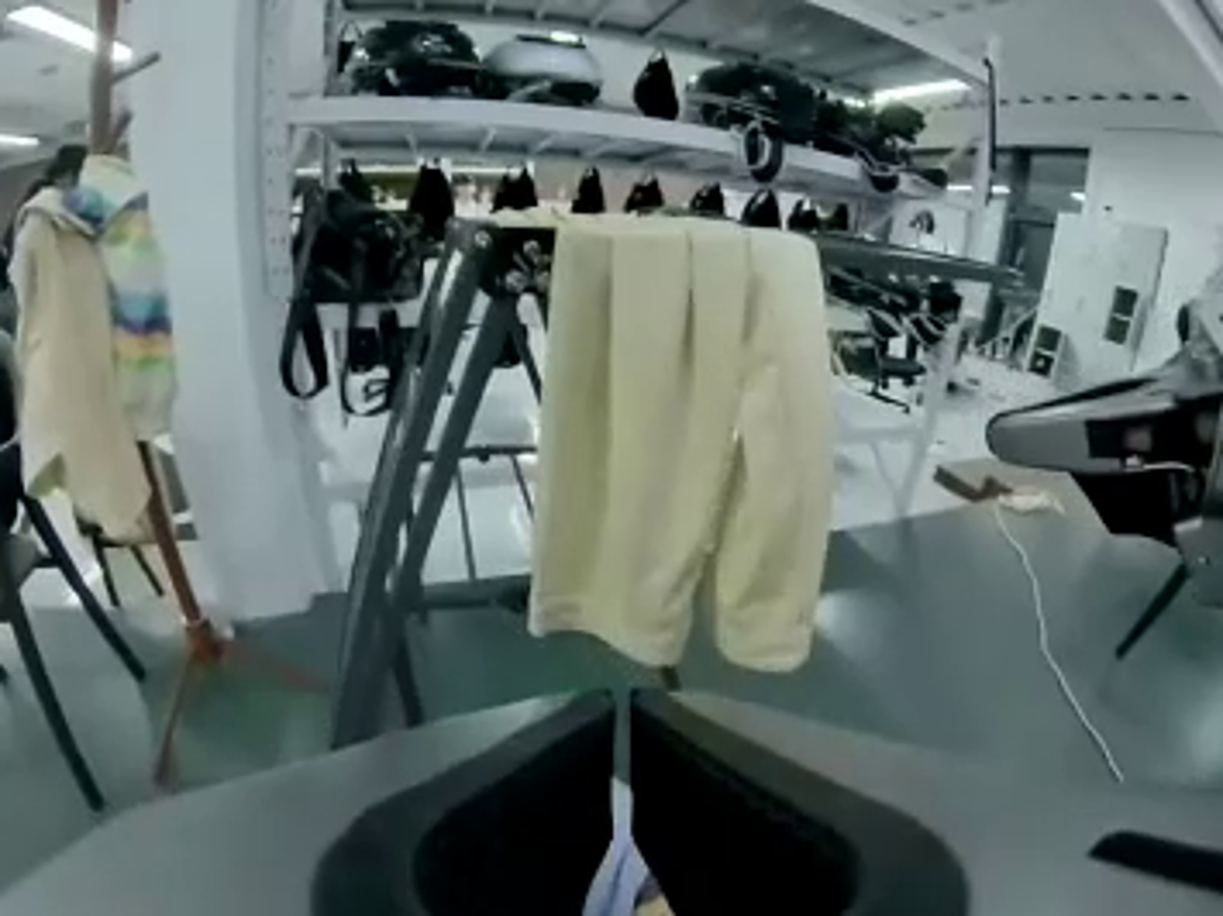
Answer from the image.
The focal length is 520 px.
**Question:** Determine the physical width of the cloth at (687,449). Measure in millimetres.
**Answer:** Roughly 251 millimetres.

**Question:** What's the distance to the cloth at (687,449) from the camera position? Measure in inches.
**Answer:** The cloth at (687,449) sits about 17.3 inches away.

